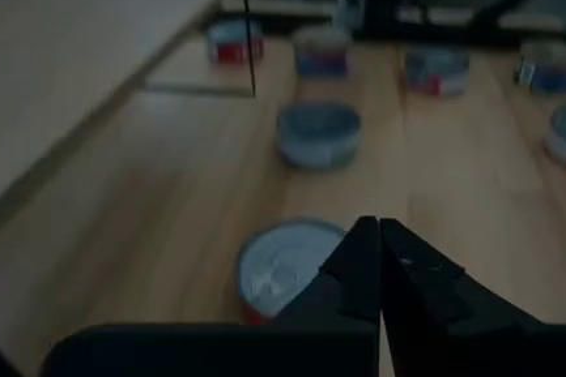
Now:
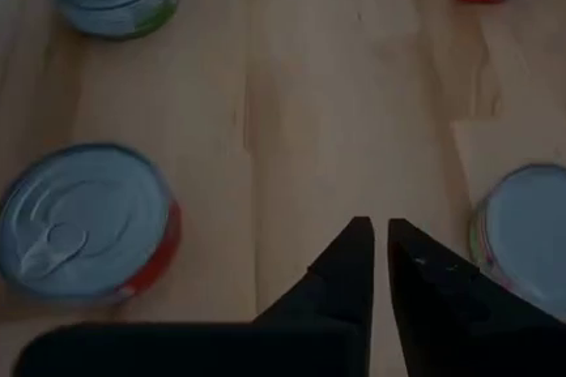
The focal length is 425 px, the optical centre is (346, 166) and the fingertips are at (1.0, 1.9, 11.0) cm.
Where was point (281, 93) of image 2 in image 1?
[435, 216]
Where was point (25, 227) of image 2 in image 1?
[256, 266]
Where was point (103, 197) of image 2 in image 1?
[310, 256]
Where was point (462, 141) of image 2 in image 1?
out of view
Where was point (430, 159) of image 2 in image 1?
out of view
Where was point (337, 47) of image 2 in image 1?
[477, 192]
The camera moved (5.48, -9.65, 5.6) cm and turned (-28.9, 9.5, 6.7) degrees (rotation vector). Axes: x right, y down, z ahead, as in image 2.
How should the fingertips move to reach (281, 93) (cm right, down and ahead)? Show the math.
Same point in image 1: (435, 216)
Lens distortion: small
Corrected for the turn = (435, 216) rotated by (28.9, -9.5, -6.7) degrees = (358, -14)
Disparity in y = -14 − 93 = -107 px
Pixels from centre = -14 − 166 = -180 px
Depth = (focal length × move down − pixels from centre × move ahead) / disparity = (425 × (-9.65) − (-180) × 5.6) / (-107) = (-4101.25 − (-1008)) / (-107) = -3093.25 / (-107) = 28.9 cm
Right of the camera = (x − centre x) × depth / focal length = (281 − 346) × 28.9 / 425 = -4.4 cm
Down from the camera = (y − centre y) × depth / focal length = (93 − 166) × 28.9 / 425 = -5.0 cm
From the fingertips = (right, down, depth) − fingertips = (-4.4, -5.0, 28.9) − (1.0, 1.9, 11.0) = (-5.4, -6.9, 17.9) cm
Between the fingers? no
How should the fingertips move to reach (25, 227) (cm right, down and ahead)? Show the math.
Same point in image 1: (256, 266)
Lens distortion: small
Corrected for the turn = (256, 266) rotated by (28.9, -9.5, -6.7) degrees = (177, 61)
Disparity in y = 61 − 227 = -166 px
Pixels from centre = 61 − 166 = -105 px
Depth = (focal length × move down − pixels from centre × move ahead) / disparity = (425 × (-9.65) − (-105) × 5.6) / (-166) = (-4101.25 − (-588)) / (-166) = -3513.25 / (-166) = 21.2 cm
Right of the camera ≈ -16.3 cm
Down from the camera ≈ 3.1 cm
From the fingertips = (right, down, depth) − fingertips = (-16.3, 3.1, 21.2) − (1.0, 1.9, 11.0) = (-17.3, 1.2, 10.2) cm
Between the fingers? no
